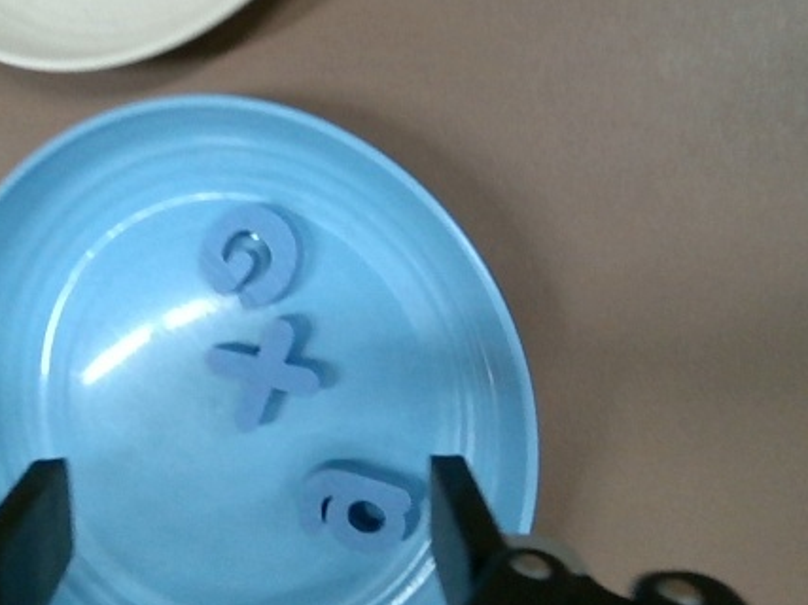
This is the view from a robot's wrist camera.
* **forward distance from the jaw tips along the gripper's pointing direction to the blue plate at (209, 303):** 8.3 cm
* **L/R of the blue plate at (209, 303) w.r.t. gripper:** left
* **Wrist camera up/down from the tool axis toward the blue plate at (209, 303):** up
